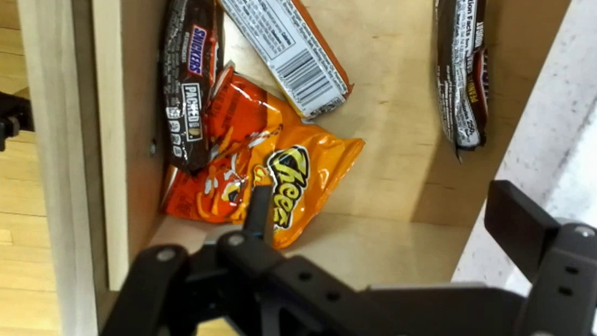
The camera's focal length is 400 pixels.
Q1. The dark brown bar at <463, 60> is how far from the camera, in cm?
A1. About 24.9 cm from the camera.

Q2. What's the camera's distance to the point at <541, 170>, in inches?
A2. 6.3 in or so.

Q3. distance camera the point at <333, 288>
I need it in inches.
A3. 3.5 in, roughly.

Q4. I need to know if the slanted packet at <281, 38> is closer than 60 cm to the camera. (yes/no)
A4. Yes.

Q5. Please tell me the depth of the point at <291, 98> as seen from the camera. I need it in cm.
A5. Close to 26.3 cm.

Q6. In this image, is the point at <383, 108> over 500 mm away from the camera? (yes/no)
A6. No.

